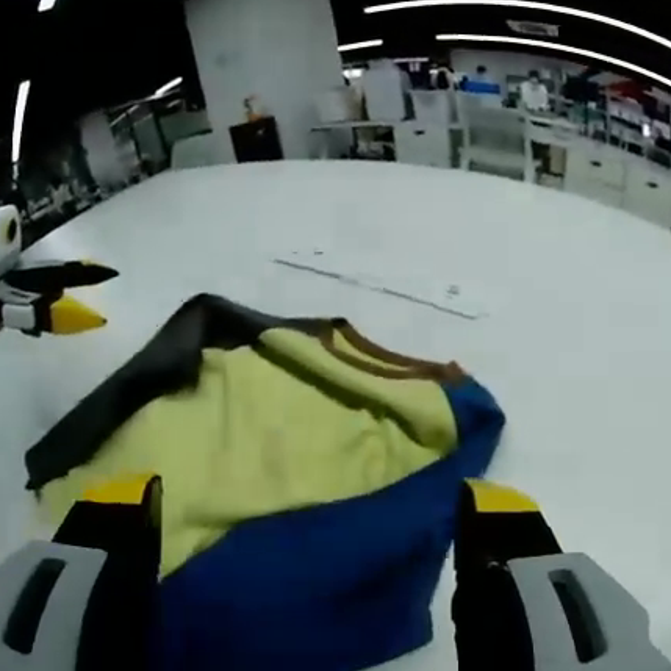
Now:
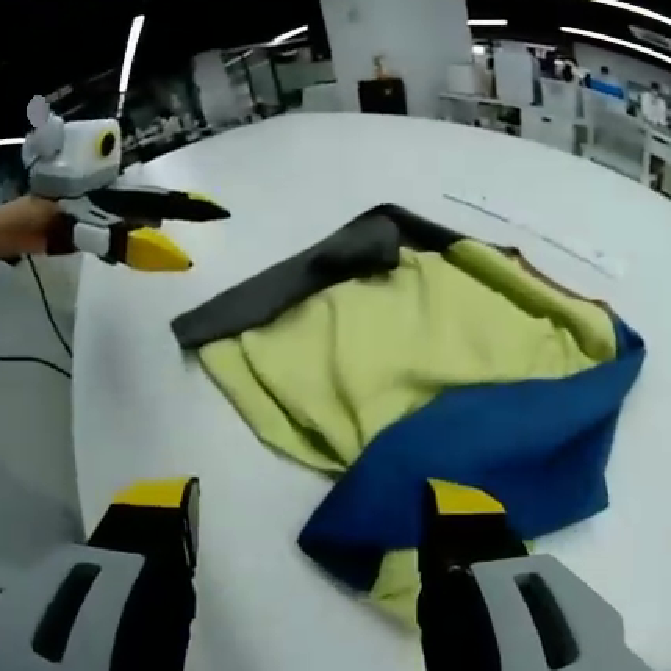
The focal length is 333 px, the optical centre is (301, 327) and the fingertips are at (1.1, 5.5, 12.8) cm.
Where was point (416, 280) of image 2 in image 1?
[221, 387]
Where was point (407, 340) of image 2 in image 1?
[203, 465]
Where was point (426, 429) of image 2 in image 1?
[212, 574]
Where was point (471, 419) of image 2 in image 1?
[264, 558]
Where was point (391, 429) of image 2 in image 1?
[172, 577]
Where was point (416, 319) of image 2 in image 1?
[216, 437]
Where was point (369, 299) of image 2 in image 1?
[176, 417]
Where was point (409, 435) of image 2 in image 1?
[192, 583]
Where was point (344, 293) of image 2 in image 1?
[156, 412]
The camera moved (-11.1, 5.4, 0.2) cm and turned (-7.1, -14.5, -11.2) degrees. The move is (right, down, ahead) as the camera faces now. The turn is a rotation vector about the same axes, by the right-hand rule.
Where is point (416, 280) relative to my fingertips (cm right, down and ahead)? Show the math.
In image 1: (221, 387)
Lens distortion: too large to triangulate
Depth: about 29.6 cm
Right of the camera: about 10.8 cm
Down from the camera: about -4.4 cm
Offset = (right, down, depth) - fingertips = (10.8, -4.4, 29.6) - (1.1, 5.5, 12.8) = (9.7, -9.9, 16.8) cm
Between the fingers? no
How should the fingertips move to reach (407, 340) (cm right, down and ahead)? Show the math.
In image 1: (203, 465)
Lens distortion: too large to triangulate
Depth: about 24.9 cm
Right of the camera: about 8.2 cm
Down from the camera: about 1.0 cm
Offset = (right, down, depth) - fingertips = (8.2, 1.0, 24.9) - (1.1, 5.5, 12.8) = (7.1, -4.5, 12.1) cm
Between the fingers? no
